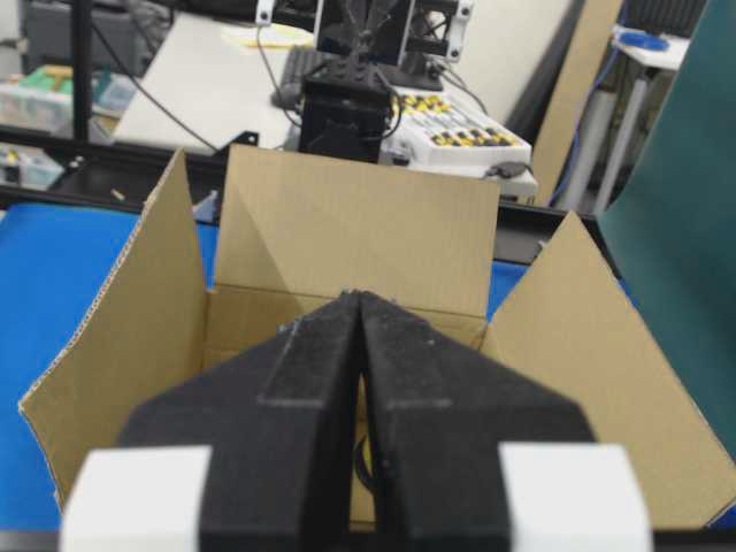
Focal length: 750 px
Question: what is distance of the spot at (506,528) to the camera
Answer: Maybe 78 mm.

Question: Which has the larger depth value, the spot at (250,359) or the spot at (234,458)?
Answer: The spot at (250,359), it's more distant.

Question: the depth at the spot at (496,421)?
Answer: It's roughly 91 mm from the lens.

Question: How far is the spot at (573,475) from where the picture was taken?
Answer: It's 80 mm away.

